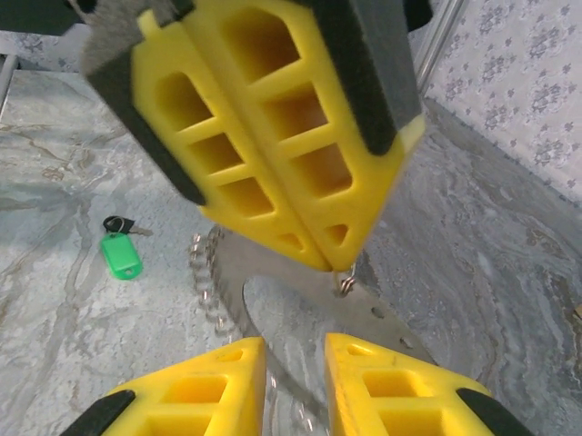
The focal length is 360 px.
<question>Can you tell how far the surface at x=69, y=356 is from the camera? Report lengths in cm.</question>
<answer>The surface at x=69, y=356 sits about 21.7cm away.</answer>
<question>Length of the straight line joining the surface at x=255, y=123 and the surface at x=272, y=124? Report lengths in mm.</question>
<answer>The distance is about 3mm.</answer>
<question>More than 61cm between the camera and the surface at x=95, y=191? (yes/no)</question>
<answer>No</answer>
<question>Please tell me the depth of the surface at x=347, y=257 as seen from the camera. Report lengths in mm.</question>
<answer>Close to 78mm.</answer>
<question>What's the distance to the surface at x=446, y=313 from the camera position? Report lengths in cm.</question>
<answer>Its depth is about 31.0cm.</answer>
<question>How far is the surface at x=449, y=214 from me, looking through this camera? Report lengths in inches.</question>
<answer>Approximately 16.9in.</answer>
